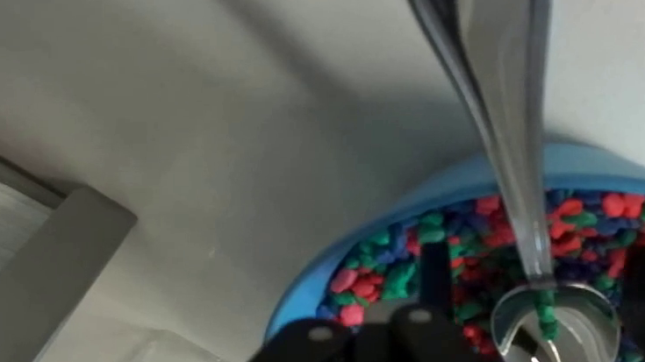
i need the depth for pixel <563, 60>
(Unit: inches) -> approx. 7.5in
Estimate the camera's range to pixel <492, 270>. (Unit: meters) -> approx. 0.200m
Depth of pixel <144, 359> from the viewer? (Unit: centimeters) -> approx. 30.9cm
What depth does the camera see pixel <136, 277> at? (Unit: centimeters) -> approx. 27.9cm
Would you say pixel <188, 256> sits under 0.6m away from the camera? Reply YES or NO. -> YES
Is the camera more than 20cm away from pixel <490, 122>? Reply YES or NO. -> NO
